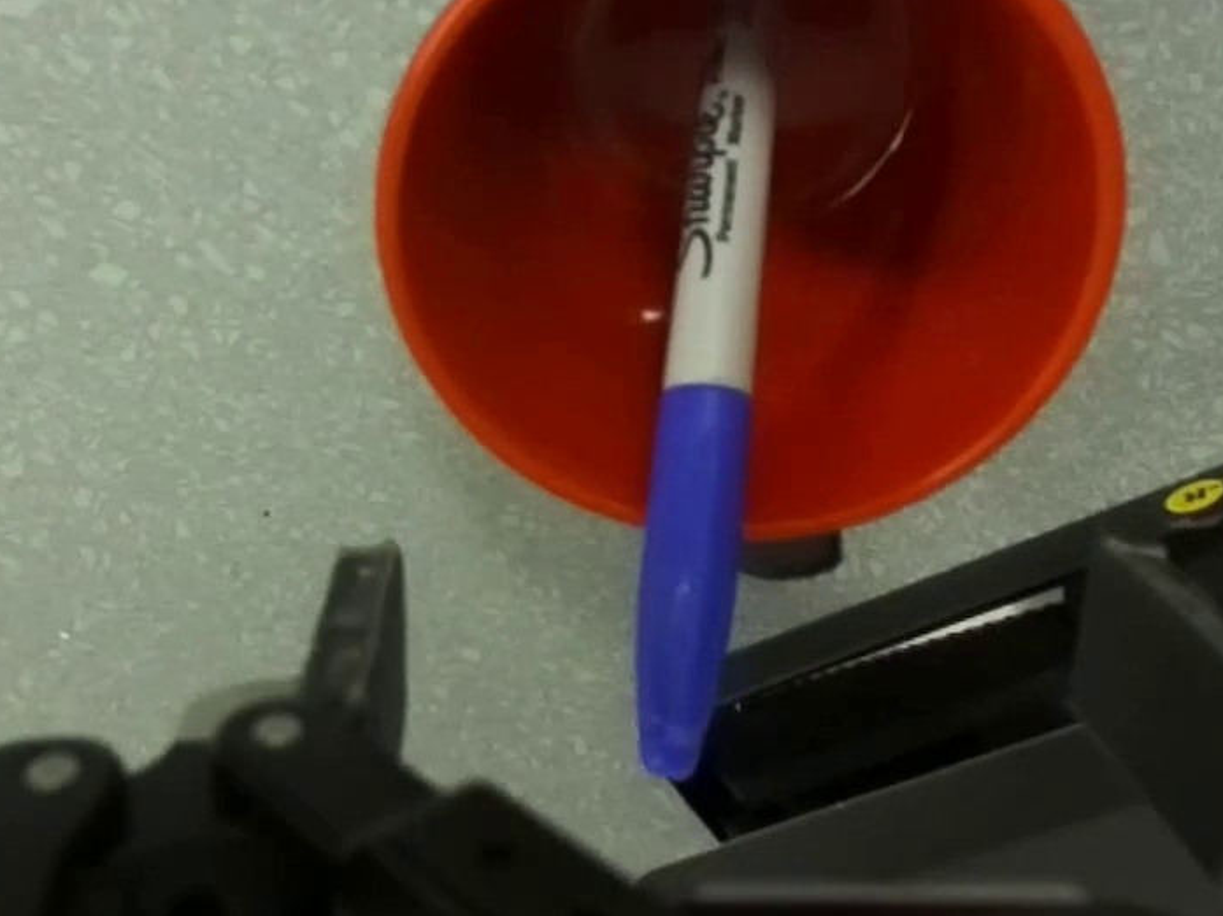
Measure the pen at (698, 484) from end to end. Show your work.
Real size ≈ 10.6 cm
Edges: (668, 779), (744, 34)
Size in the image = √((744 − 668)² + (779 − 34)²) = 749 px
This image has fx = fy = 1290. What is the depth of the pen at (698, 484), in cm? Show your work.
Distance from the camera = focal length × real size ÷ size in the image = 1290 × 10.6 ÷ 749 = 18.3 cm
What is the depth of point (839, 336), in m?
0.205
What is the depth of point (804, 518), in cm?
17.7
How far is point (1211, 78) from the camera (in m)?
0.218
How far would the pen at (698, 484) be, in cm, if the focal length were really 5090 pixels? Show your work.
Distance from the camera = focal length × real size ÷ size in the image = 5090 × 10.6 ÷ 749 = 72.0 cm
